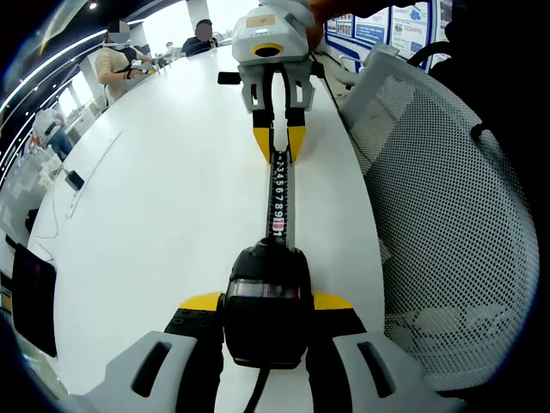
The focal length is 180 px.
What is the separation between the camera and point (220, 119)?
31.3 cm

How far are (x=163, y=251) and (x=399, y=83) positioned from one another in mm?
409

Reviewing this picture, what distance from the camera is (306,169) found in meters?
0.228

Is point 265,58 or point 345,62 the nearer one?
point 265,58

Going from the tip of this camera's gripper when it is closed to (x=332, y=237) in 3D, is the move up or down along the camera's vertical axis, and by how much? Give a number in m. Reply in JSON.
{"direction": "up", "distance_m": 0.031}

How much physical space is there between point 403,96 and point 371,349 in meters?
0.309

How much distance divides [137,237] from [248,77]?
245 millimetres

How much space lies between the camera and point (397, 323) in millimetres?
135

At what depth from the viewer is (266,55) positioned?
0.127 meters

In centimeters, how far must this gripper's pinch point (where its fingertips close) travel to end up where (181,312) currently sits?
6.4

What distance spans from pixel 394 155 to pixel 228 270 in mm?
260

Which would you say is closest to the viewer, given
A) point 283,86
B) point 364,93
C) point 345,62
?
point 364,93

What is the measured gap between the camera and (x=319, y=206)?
0.654 feet

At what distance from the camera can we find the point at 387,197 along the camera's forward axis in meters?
0.211

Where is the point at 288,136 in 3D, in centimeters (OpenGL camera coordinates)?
(2.0, 9.0, -20.8)

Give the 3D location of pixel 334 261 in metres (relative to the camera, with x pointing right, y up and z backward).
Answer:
(0.061, -0.049, -0.167)

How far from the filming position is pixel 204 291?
0.517 ft

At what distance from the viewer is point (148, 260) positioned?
0.175 metres

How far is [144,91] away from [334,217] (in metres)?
1.022

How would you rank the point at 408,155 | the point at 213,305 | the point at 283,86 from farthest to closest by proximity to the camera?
the point at 283,86 → the point at 408,155 → the point at 213,305

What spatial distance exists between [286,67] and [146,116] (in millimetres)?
468

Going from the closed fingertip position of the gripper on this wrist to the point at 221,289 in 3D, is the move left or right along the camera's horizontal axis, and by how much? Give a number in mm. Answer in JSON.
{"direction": "left", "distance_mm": 52}

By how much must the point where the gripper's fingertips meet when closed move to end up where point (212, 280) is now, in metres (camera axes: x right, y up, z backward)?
(-0.062, -0.009, -0.048)

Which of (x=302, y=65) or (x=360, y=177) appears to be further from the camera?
(x=360, y=177)

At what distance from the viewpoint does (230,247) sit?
18.1cm

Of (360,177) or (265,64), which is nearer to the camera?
(265,64)

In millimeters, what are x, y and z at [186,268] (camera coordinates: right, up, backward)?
(-89, -60, -170)
